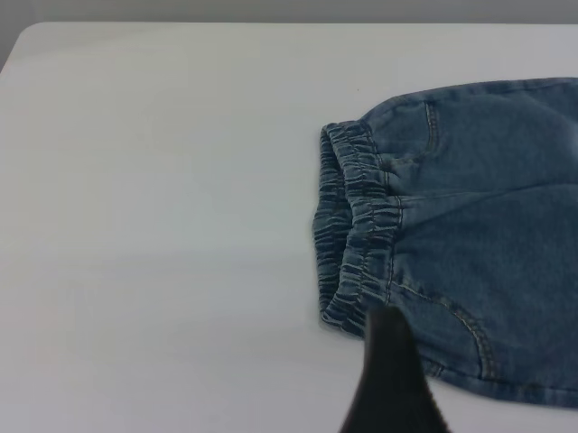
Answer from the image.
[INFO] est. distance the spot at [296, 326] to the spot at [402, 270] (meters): 0.10
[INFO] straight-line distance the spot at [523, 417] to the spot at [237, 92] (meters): 0.44
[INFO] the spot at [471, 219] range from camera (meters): 0.50
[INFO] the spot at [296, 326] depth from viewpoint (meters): 0.46
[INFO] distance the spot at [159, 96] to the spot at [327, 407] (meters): 0.40
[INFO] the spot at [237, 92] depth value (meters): 0.63
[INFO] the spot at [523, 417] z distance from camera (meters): 0.41
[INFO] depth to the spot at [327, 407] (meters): 0.42
